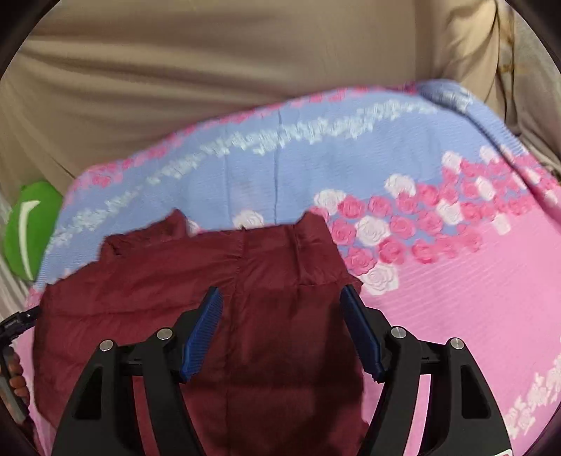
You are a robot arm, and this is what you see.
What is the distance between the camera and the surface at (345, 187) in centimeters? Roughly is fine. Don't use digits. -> twenty-five centimetres
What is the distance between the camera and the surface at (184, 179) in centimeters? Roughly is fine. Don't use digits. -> thirty-three centimetres
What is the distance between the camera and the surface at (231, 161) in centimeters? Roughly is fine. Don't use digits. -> thirty-two centimetres
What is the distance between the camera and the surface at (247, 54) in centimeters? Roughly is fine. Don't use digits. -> twenty-eight centimetres
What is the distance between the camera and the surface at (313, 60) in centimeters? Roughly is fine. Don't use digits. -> thirty-one centimetres
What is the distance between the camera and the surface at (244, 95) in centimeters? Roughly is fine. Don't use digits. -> thirty-seven centimetres
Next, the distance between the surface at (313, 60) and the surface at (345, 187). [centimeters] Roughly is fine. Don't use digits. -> twenty-seven centimetres
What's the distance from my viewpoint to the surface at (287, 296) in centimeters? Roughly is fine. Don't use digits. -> fifteen centimetres
